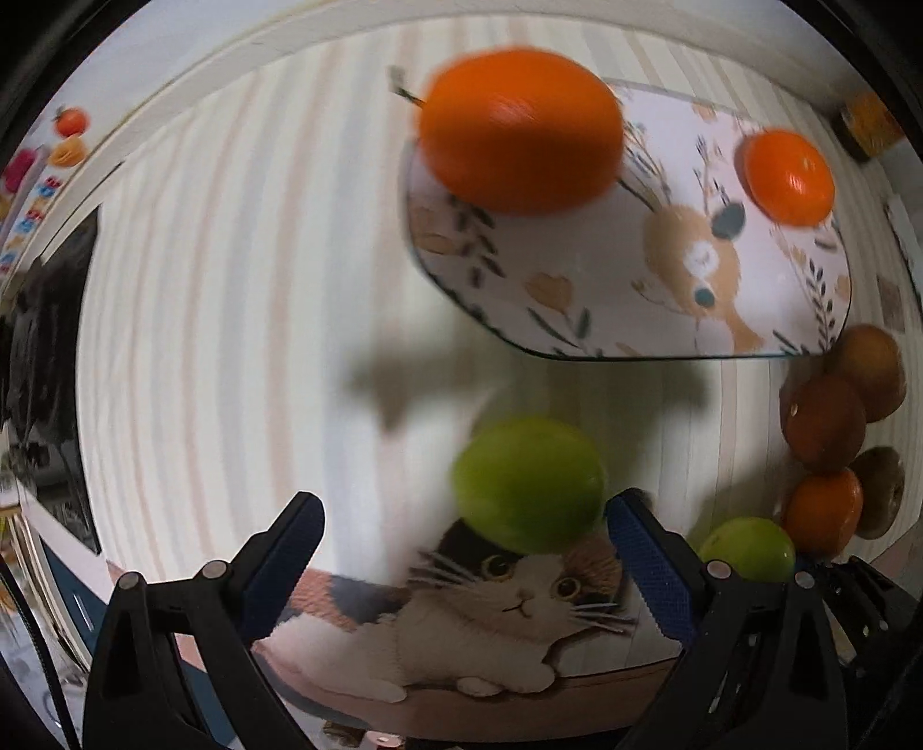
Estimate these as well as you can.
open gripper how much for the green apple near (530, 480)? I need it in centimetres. 5.6cm
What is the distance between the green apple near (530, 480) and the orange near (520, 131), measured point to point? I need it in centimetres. 11.6cm
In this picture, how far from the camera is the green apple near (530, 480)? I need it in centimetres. 11.8cm
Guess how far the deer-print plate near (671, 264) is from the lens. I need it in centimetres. 14.4cm
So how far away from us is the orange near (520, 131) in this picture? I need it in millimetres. 89mm
